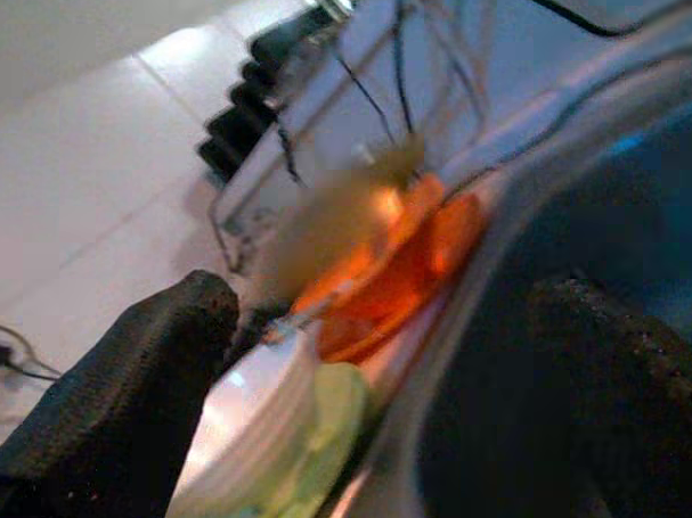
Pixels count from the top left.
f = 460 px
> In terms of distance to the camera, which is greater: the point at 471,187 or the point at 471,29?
the point at 471,187
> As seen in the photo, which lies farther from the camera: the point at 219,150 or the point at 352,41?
the point at 219,150
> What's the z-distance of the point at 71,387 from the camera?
0.06 m
